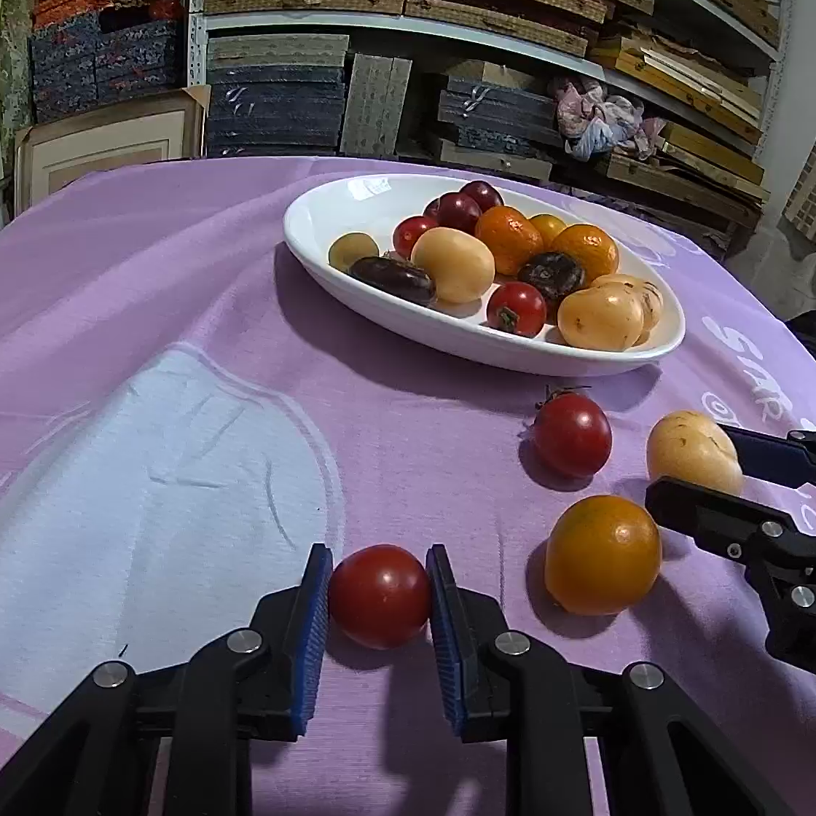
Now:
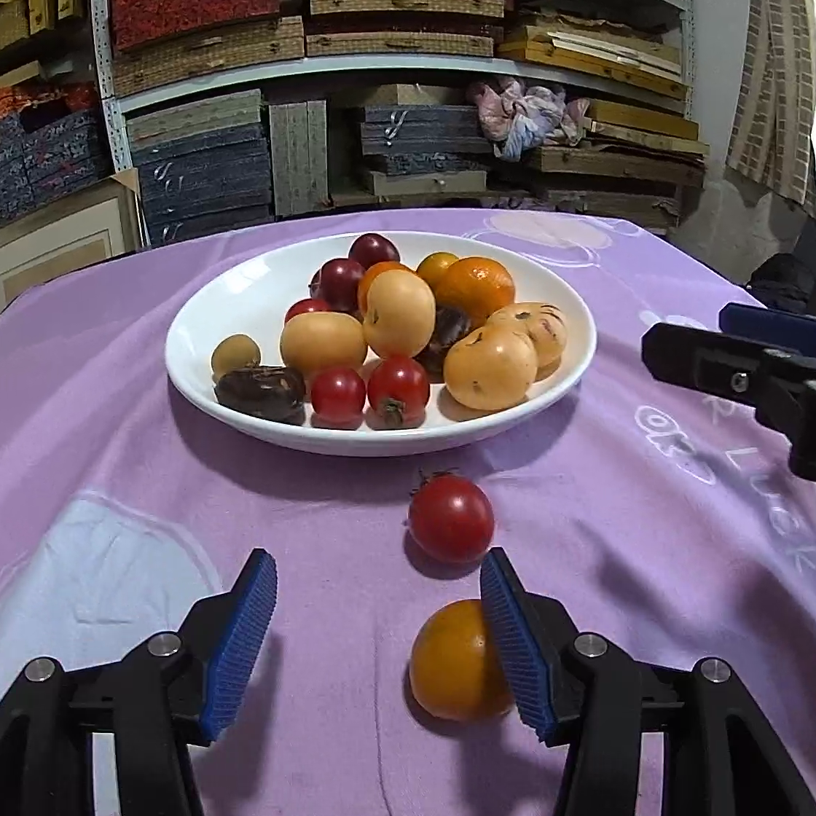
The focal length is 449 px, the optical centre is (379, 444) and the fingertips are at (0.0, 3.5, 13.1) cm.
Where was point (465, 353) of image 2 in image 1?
[582, 298]
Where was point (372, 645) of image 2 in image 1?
[496, 537]
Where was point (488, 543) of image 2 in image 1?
[603, 464]
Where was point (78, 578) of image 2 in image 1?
[161, 431]
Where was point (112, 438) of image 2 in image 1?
[215, 299]
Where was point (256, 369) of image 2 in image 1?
[394, 258]
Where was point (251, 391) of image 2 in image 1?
[393, 278]
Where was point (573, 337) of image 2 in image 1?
[665, 316]
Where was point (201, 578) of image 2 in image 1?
[310, 450]
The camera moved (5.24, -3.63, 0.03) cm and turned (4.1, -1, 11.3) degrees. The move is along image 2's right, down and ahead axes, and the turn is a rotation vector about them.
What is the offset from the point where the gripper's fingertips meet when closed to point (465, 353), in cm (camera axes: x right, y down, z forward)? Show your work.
Match in image 1: (582, 298)
Lens distortion: too large to triangulate
Estimated depth ≈ 20.0 cm
Right of the camera = (x − centre x) × depth ÷ focal length = (465 − 379) × 20.0 ÷ 449 = 3.8 cm
Down from the camera = (y − centre y) × depth ÷ focal length = (353 − 444) × 20.0 ÷ 449 = -4.1 cm
From the fingertips = (right, down, depth) − fingertips = (3.8, -4.1, 20.0) − (0.0, 3.5, 13.1) = (3.8, -7.6, 6.9) cm
Between the fingers? no
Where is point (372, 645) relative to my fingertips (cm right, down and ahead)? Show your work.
Match in image 1: (496, 537)
Lens distortion: small
Without the rotation = (496, 537) rotated by (-4.1, 1, -11.3) degrees = (526, 545)
Parallax in x = 526 − 372 = 154 px
Pixels from centre = 526 − 379 = 147 px
Depth = (focal length × move right − pixels from centre × move ahead) ÷ parallax = (449 × 5.24 − 147 × 0.03) ÷ 154 = (2352.76 − 4.41) ÷ 154 = 2348.35 ÷ 154 = 15.2 cm
Right of the camera ≈ -0.3 cm
Down from the camera ≈ 7.4 cm
From the fingertips = (right, down, depth) − fingertips = (-0.3, 7.4, 15.2) − (0.0, 3.5, 13.1) = (-0.3, 3.9, 2.1) cm
Between the fingers? no
